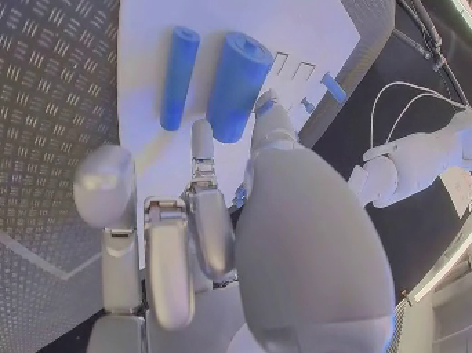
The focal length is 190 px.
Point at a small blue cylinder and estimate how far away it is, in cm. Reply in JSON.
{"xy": [185, 42], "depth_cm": 7.9}
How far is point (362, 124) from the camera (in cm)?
70.4
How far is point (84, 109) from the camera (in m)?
0.08
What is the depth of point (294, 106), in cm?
25.9
